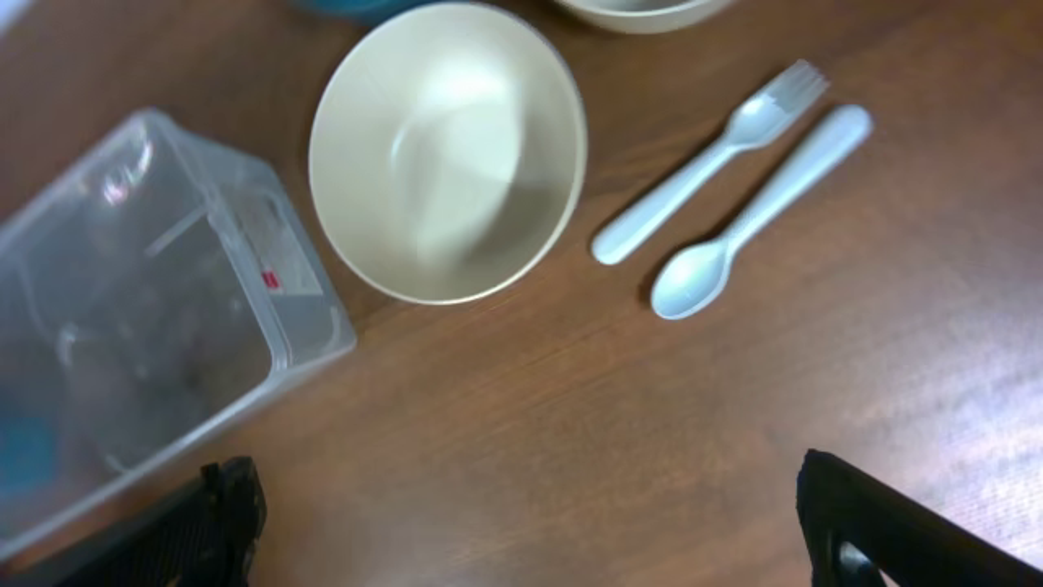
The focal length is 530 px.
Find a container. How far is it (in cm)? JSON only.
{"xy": [171, 310], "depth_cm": 44.1}
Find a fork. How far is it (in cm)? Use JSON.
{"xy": [773, 108], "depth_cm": 30.9}
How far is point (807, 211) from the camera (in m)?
0.310
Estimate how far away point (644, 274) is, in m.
0.337
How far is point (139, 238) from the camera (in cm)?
41.6
